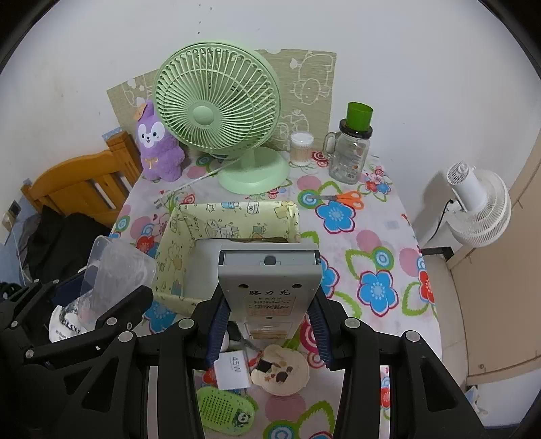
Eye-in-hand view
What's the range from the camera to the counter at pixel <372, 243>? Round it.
36 cm or so.
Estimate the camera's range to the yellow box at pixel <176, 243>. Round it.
It's 30 cm away.
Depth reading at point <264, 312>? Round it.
Roughly 11 cm from the viewpoint.
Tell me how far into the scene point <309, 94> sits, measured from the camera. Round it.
Roughly 42 cm.
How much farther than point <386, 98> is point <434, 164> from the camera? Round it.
Roughly 14 cm farther from the camera.
